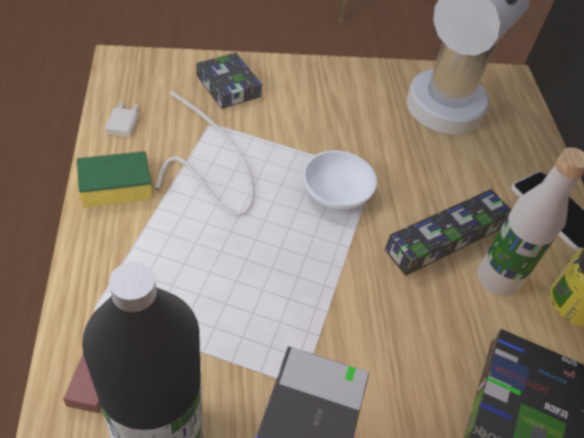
Report the depth value at the box @ 446,232. Tell me briefly. 840 millimeters or so.
From where the camera is, is the charger @ 122,120 the more distant one compared to the bottle @ 531,227? yes
Please report the distance between the lens and the spot at 341,417. Tell me briefly. Depth: 399 millimeters.
Please verify whether the lens is less than 1100 millimeters from the spot at 507,425. yes
From this vantage point, how far off is the spot at 495,141? Tell me briefly. The spot at 495,141 sits about 1019 millimeters away.
